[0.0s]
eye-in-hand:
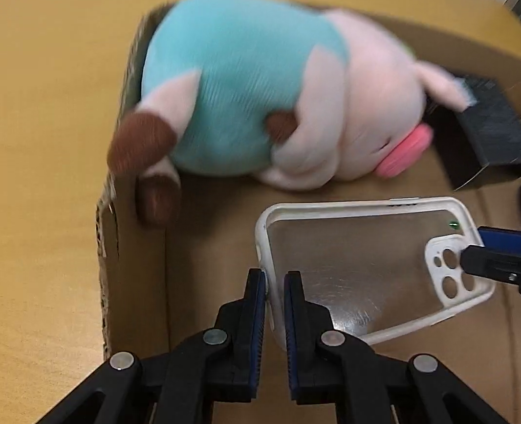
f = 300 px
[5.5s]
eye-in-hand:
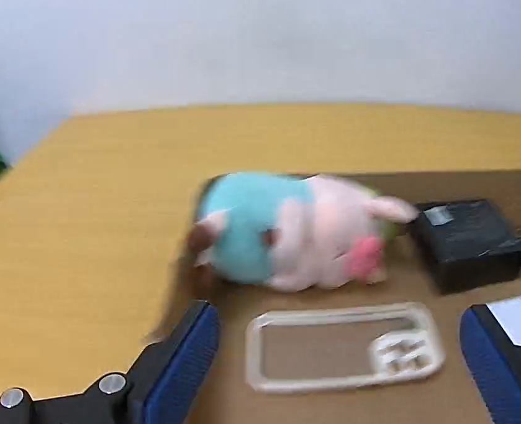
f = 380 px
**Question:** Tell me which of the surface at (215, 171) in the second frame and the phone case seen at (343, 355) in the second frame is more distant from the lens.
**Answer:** The surface at (215, 171) in the second frame.

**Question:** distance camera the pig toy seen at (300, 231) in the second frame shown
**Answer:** 30.7 centimeters.

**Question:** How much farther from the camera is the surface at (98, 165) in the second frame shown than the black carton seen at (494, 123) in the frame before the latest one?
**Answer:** 42.9 centimeters.

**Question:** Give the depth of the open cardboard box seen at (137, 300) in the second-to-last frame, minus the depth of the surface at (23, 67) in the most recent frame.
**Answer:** -68.9 centimeters.

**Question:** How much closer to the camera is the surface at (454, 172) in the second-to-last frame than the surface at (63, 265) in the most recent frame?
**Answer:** 20.1 centimeters.

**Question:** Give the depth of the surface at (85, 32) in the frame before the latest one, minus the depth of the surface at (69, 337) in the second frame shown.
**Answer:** -7.9 centimeters.

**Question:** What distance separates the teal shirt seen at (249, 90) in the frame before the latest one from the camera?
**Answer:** 11.4 centimeters.

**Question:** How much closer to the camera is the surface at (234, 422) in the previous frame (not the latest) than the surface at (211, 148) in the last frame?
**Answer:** 50.0 centimeters.

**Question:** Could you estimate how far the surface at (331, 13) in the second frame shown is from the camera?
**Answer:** 72.9 centimeters.

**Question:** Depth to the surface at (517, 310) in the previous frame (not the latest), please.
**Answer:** 17.9 centimeters.

